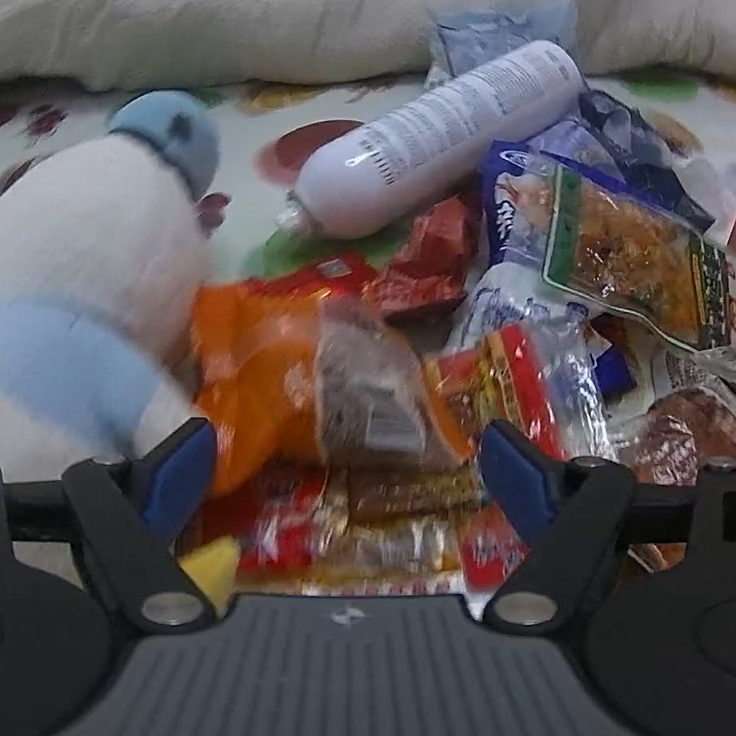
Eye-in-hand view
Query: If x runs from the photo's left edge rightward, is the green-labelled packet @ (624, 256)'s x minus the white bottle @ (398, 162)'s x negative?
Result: no
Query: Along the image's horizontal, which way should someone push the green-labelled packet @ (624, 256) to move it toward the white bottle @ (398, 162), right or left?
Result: left
